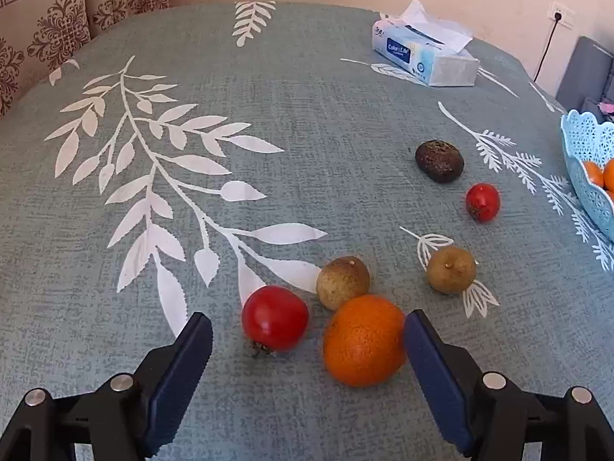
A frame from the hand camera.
Can the hand, opened 4 centimetres, get around the tomato at <274, 318>? Return a boolean.
true
